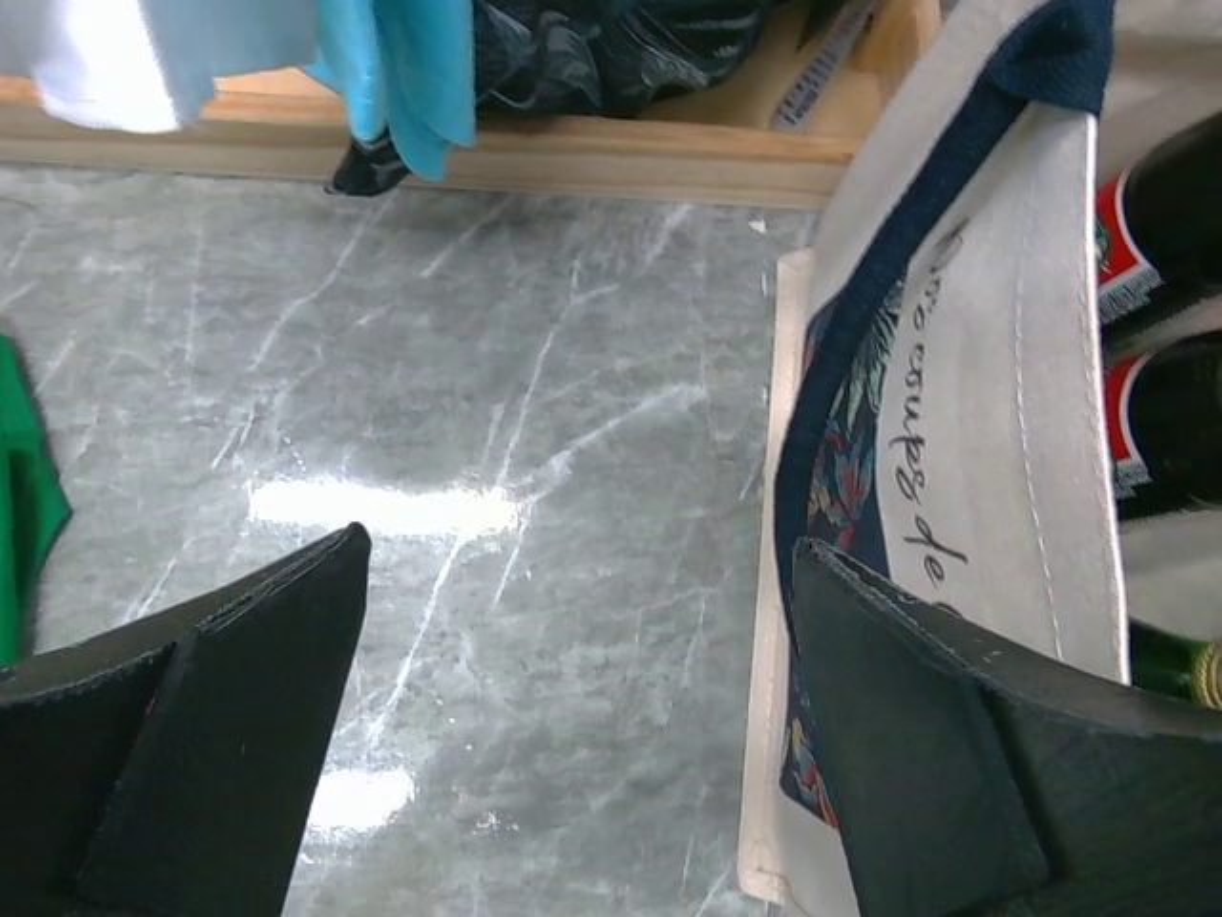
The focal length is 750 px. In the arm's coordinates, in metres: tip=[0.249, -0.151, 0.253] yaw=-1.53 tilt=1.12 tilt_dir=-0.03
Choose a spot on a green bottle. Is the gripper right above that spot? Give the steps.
Green bottle: pixel (1177, 667)
Spot straight below the gripper: (534, 605)
Gap right in the picture ≈ 0.201 m
Gap up in the picture ≈ -0.025 m
Picture right, in the arm's axes = (cos(yaw), sin(yaw)) = (cos(-1.53), sin(-1.53)) = (0.041, -0.999)
Picture up, in the arm's axes = (-sin(yaw), cos(yaw)) = (0.999, 0.041)
Move = gap right × picture right + gap up × picture up = 0.201 × (0.041, -0.999) + (-0.025) × (0.999, 0.041) = (-0.017, -0.202) m
New position = tip + move = (0.249, -0.151) + (-0.017, -0.202) = (0.232, -0.353) m
Distance to move = √((-0.017)² + (-0.202)²) = 0.203 m
Lined up (within 0.02 m)? 0.203 ≥ 0.02, so no
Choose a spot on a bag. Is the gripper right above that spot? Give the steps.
Bag: pixel (940, 459)
Spot straight below the gripper: (534, 605)
Gap right in the picture ≈ 0.102 m
Gap up in the picture ≈ 0.031 m
Picture right, in the arm's axes = (cos(yaw), sin(yaw)) = (cos(-1.53), sin(-1.53)) = (0.041, -0.999)
Picture up, in the arm's axes = (-sin(yaw), cos(yaw)) = (0.999, 0.041)
Move = gap right × picture right + gap up × picture up = 0.102 × (0.041, -0.999) + 0.031 × (0.999, 0.041) = (0.035, -0.101) m
New position = tip + move = (0.249, -0.151) + (0.035, -0.101) = (0.284, -0.252) m
Distance to move = √(0.035² + (-0.101)²) = 0.107 m
Lined up (within 0.02 m)? 0.107 ≥ 0.02, so no
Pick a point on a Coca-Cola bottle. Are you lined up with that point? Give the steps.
Coca-Cola bottle: pixel (1159, 392)
Spot straight below the gripper: (534, 605)
Gap right in the picture ≈ 0.195 m
Gap up in the picture ≈ 0.062 m
Picture right, in the arm's axes = (cos(yaw), sin(yaw)) = (cos(-1.53), sin(-1.53)) = (0.041, -0.999)
Picture up, in the arm's axes = (-sin(yaw), cos(yaw)) = (0.999, 0.041)
Move = gap right × picture right + gap up × picture up = 0.195 × (0.041, -0.999) + 0.062 × (0.999, 0.041) = (0.070, -0.192) m
New position = tip + move = (0.249, -0.151) + (0.070, -0.192) = (0.319, -0.343) m
Distance to move = √(0.070² + (-0.192)²) = 0.204 m
Lined up (within 0.02 m)? 0.204 ≥ 0.02, so no
